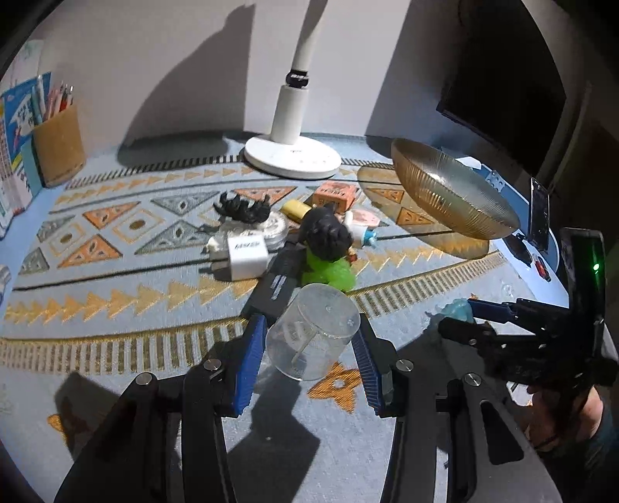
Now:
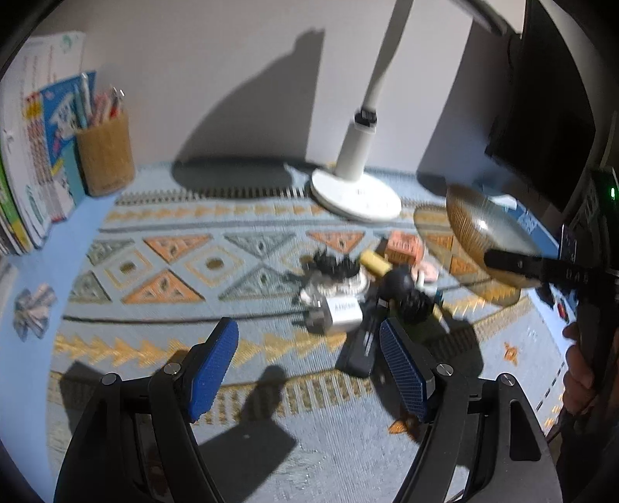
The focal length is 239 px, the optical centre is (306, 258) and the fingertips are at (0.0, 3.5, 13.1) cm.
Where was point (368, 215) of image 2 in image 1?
[301, 171]
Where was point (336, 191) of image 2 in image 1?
[268, 151]
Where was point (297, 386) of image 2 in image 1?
[196, 334]
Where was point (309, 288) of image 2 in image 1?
[218, 235]
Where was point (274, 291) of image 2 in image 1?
[186, 242]
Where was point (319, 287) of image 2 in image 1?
[230, 233]
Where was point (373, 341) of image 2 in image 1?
[285, 284]
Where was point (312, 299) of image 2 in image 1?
[221, 246]
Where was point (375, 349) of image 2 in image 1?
[287, 294]
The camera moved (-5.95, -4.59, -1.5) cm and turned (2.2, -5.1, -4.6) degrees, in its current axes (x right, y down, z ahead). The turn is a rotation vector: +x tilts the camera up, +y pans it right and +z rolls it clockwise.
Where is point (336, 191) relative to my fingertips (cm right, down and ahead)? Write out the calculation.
Match in image 1: (268, 151)
Lens distortion: too large to triangulate
Depth by eye: about 35.1 cm
Right of the camera: about 4.6 cm
Down from the camera: about -10.3 cm
Offset = (right, down, depth) - fingertips = (4.6, -10.3, 35.1) - (0.0, 3.5, 13.1) = (4.6, -13.8, 22.0) cm
Between the fingers? no
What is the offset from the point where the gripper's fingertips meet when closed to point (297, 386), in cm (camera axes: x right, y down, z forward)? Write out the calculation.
Match in image 1: (196, 334)
Lens distortion: too large to triangulate
Depth by eye: about 16.3 cm
Right of the camera: about -0.7 cm
Down from the camera: about 9.7 cm
Offset = (right, down, depth) - fingertips = (-0.7, 9.7, 16.3) - (0.0, 3.5, 13.1) = (-0.7, 6.2, 3.2) cm
Between the fingers? no
